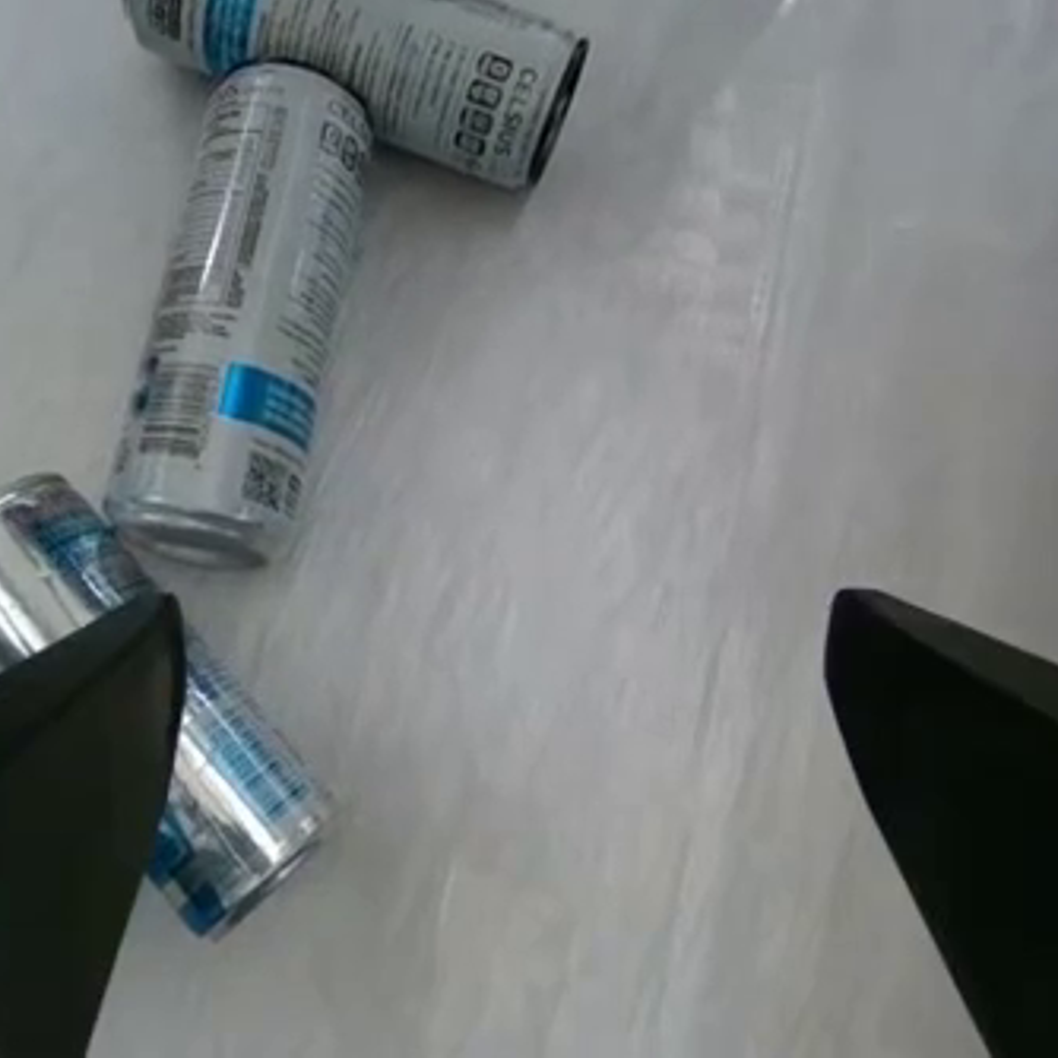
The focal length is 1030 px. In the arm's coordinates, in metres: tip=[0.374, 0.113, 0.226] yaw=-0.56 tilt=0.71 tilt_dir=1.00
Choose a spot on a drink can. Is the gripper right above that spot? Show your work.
Drink can: pixel (207, 489)
Where the gripper would land: (428, 799)
Gap right in the picture ≈ -0.064 m
Gap up in the picture ≈ 0.080 m
Picture right, in the arm's axes = (cos(yaw), sin(yaw)) = (cos(-0.56), sin(-0.56)) = (0.847, -0.531)
Picture up, in the arm's axes = (-sin(yaw), cos(yaw)) = (0.531, 0.847)
Move = gap right * picture right + gap up * picture up = -0.064 * (0.847, -0.531) + 0.080 * (0.531, 0.847) = (-0.012, 0.102) m
Goal = tip + move = (0.374, 0.113) + (-0.012, 0.102) = (0.362, 0.215) m
Length of the move = sqrt((-0.012)^2 + 0.102^2) = 0.103 m
Lined up (within 0.02 m)? 0.103 >= 0.02, so no
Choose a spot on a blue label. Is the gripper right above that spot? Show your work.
Blue label: pixel (264, 397)
Where the gripper would land: (428, 799)
Gap right in the picture ≈ -0.050 m
Gap up in the picture ≈ 0.109 m
Picture right, in the arm's axes = (cos(yaw), sin(yaw)) = (cos(-0.56), sin(-0.56)) = (0.847, -0.531)
Picture up, in the arm's axes = (-sin(yaw), cos(yaw)) = (0.531, 0.847)
Move = gap right * picture right + gap up * picture up = -0.050 * (0.847, -0.531) + 0.109 * (0.531, 0.847) = (0.016, 0.119) m
Goal = tip + move = (0.374, 0.113) + (0.016, 0.119) = (0.390, 0.232) m
Length of the move = sqrt(0.016^2 + 0.119^2) = 0.120 m
Lined up (within 0.02 m)? 0.120 >= 0.02, so no
